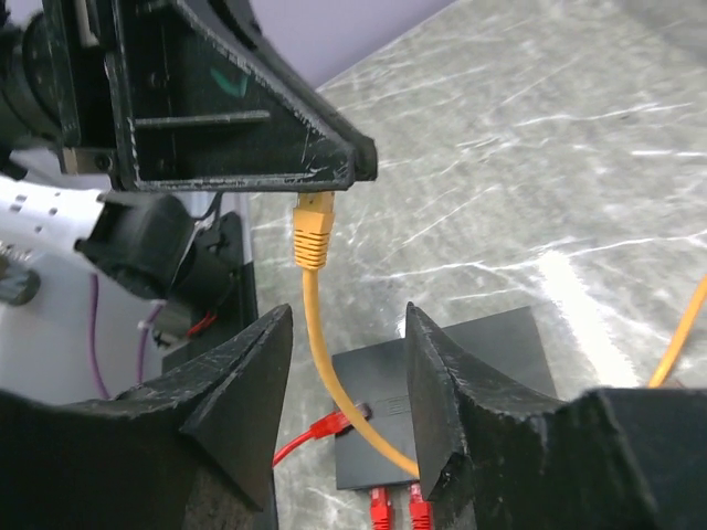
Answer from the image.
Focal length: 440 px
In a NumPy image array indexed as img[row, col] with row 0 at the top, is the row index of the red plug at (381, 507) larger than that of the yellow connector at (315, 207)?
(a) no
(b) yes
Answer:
(b)
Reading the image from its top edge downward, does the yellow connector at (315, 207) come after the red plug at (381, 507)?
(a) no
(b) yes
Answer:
(a)
